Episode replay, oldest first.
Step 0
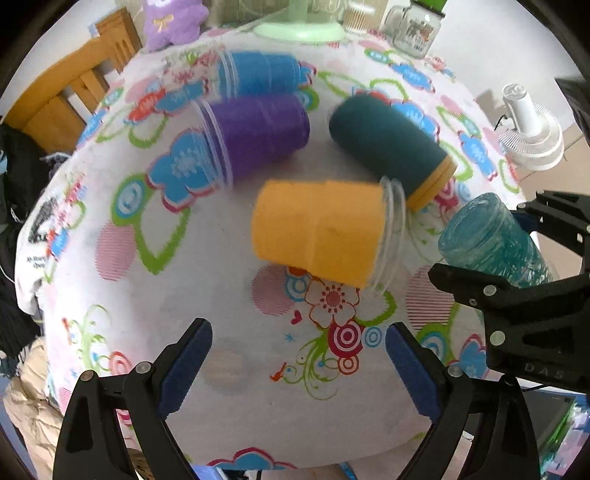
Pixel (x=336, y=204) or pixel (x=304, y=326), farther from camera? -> Pixel (x=304, y=326).
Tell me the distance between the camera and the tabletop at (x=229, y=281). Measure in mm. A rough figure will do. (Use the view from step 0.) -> ~163 mm.
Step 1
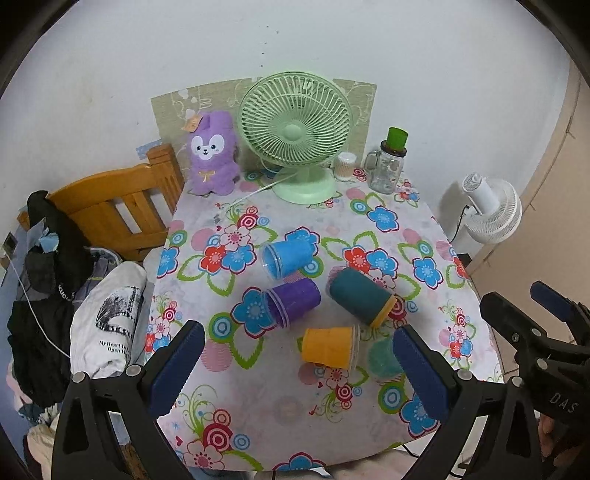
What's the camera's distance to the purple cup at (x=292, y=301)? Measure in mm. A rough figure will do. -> ~335 mm.
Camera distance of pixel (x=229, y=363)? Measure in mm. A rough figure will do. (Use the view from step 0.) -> ~150 mm.
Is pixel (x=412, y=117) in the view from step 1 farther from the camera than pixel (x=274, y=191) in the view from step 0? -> Yes.
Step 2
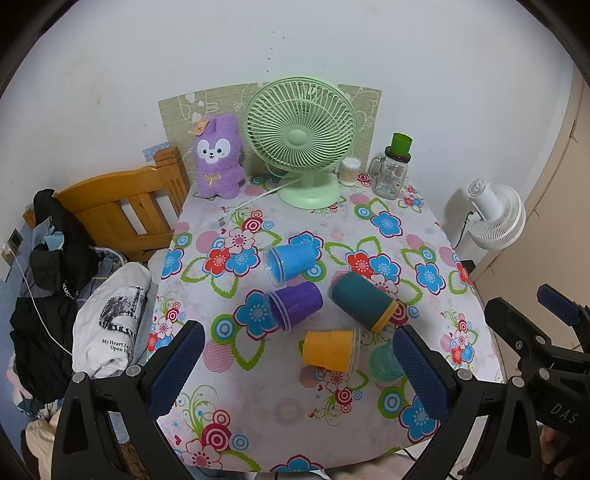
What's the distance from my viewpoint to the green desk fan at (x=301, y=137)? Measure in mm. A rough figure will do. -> ~364 mm.
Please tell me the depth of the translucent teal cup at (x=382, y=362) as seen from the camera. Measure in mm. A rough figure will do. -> ~298 mm.
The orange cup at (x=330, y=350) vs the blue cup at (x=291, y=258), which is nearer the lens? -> The orange cup.
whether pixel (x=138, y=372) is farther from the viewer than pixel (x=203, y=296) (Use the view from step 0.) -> No.
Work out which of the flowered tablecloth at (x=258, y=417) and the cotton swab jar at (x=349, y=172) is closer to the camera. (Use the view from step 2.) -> The flowered tablecloth.
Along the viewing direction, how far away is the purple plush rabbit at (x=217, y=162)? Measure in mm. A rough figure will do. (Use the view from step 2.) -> ~503 mm.
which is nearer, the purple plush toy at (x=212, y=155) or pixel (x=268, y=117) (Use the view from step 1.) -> Pixel (x=268, y=117).
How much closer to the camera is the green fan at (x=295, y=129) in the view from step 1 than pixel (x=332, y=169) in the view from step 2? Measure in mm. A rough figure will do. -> 319 mm.
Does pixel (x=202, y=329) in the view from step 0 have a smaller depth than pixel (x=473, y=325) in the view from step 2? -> Yes.
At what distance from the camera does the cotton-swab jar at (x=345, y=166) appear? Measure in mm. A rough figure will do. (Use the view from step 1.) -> ~582 mm.
